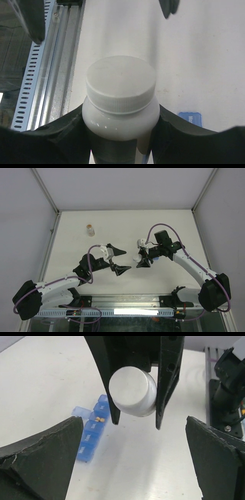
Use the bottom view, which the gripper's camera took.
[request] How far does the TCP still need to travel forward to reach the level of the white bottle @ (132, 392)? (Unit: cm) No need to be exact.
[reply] 3
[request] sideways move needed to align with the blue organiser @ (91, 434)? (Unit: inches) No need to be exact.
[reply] 3 left
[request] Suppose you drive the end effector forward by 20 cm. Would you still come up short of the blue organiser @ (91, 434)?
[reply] Nope
